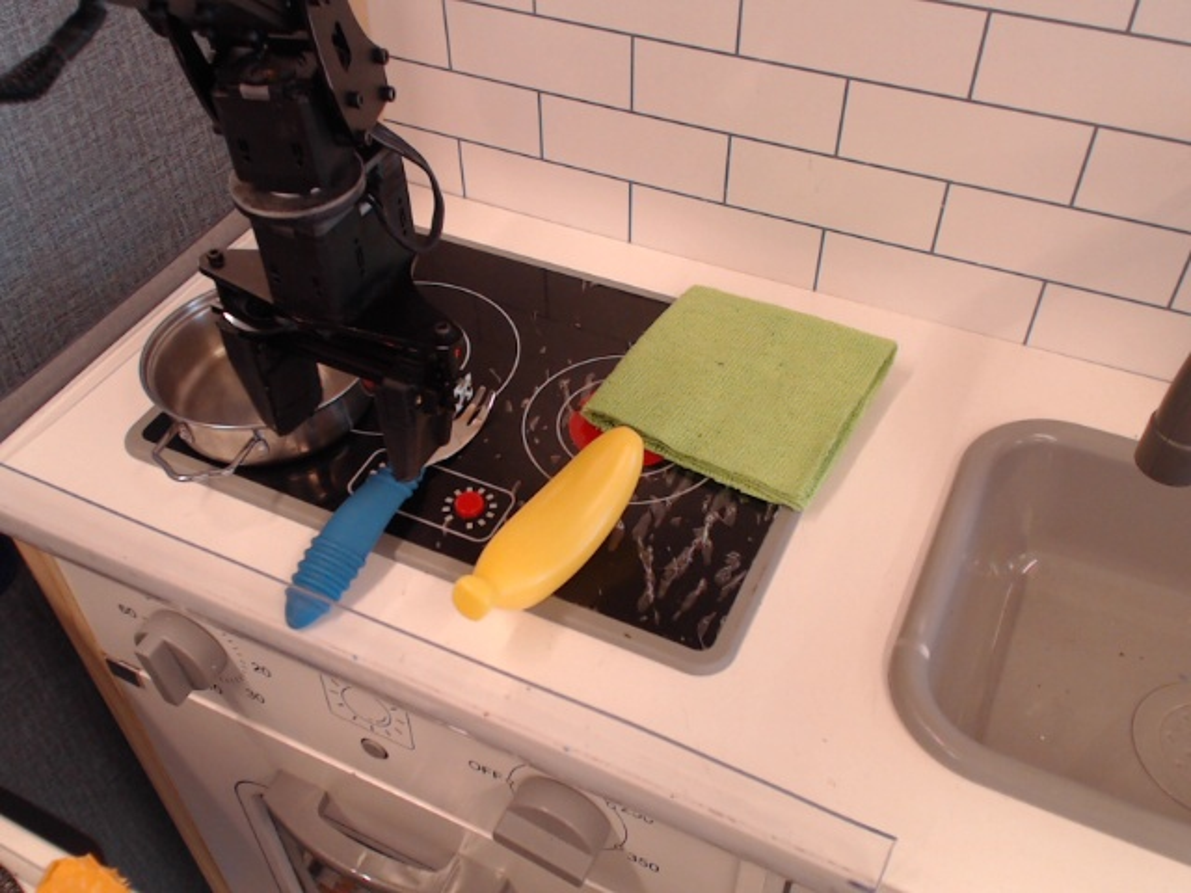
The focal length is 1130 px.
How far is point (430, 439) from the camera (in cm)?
39.5
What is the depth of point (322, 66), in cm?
29.9
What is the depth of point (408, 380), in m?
0.360
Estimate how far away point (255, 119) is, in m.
0.313
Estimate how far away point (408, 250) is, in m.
0.378
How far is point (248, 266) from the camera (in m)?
0.381
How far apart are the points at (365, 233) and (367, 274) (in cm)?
1.4
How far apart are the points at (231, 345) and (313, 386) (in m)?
0.043
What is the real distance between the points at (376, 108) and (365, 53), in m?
0.018
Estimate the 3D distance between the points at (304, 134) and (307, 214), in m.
0.023
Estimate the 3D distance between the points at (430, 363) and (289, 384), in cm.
7.7
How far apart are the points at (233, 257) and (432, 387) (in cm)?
8.7
